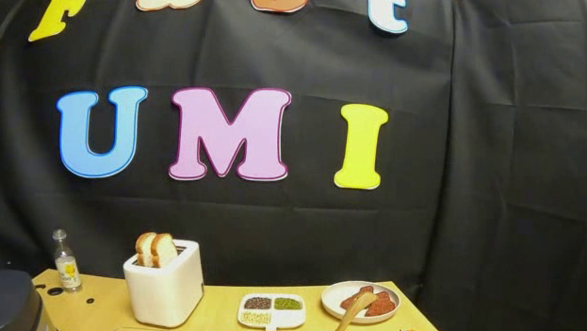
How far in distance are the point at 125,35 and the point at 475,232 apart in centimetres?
144.4

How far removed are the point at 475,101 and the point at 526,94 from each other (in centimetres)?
23.1

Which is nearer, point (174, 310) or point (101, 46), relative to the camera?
point (174, 310)

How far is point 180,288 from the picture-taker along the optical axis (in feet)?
1.87

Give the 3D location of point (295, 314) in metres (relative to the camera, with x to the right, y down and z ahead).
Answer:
(-0.003, 0.386, 0.618)

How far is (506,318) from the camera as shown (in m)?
0.72

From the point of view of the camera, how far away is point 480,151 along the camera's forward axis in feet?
3.24

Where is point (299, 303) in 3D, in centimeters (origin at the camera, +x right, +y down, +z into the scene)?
(0.8, 38.4, 67.7)

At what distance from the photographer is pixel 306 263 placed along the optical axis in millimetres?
949

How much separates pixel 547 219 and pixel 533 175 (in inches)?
6.92

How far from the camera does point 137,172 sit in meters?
0.82

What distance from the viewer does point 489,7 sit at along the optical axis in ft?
3.34

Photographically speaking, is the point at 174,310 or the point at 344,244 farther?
the point at 344,244

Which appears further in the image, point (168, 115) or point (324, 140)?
point (324, 140)

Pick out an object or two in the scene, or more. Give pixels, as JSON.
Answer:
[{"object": "rice cooker", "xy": [1, 328]}]

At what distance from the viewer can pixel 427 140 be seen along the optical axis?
1.08m

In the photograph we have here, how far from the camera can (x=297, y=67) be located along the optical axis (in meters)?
0.95

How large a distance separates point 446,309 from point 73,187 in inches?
56.18
